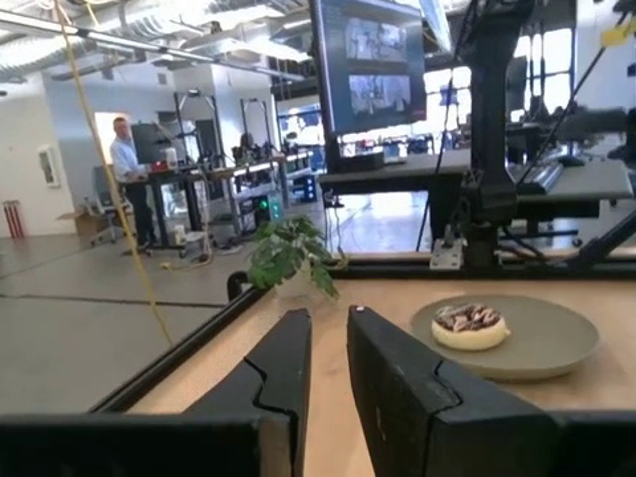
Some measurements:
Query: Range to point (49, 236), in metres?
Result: Close to 5.634 metres.
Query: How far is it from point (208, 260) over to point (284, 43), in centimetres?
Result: Looks like 294.9 centimetres.
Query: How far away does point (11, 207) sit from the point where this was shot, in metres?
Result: Maybe 5.416 metres.
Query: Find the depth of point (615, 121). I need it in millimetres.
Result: Roughly 408 millimetres.
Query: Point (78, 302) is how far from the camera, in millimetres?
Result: 3228 millimetres.
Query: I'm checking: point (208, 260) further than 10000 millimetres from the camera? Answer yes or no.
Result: No
